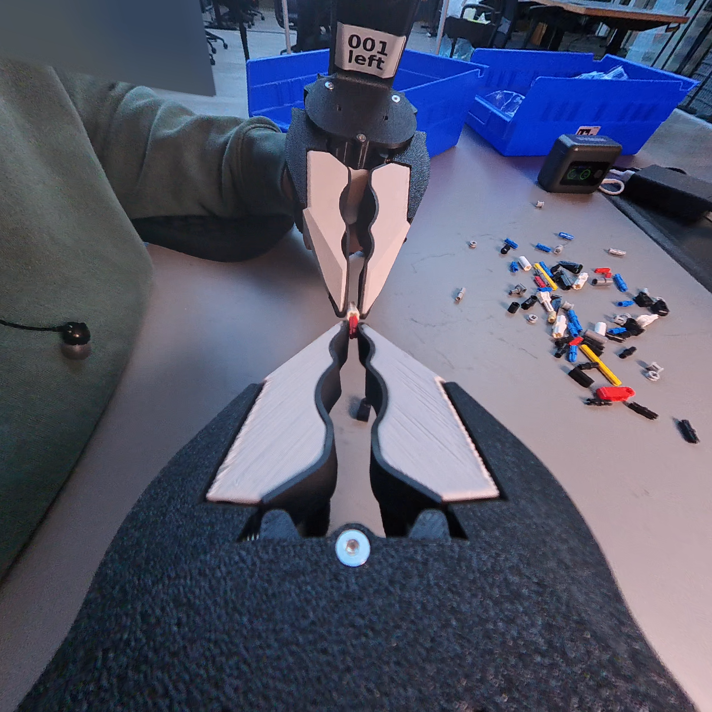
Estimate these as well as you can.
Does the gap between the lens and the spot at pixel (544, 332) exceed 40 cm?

no

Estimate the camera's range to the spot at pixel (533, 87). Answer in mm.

~422 mm

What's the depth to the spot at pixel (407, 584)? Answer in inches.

~1.9 in

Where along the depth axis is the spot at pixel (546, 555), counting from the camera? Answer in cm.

~5.4 cm

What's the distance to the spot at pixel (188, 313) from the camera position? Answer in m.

~0.253 m

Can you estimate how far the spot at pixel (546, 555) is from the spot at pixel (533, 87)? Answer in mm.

~595 mm

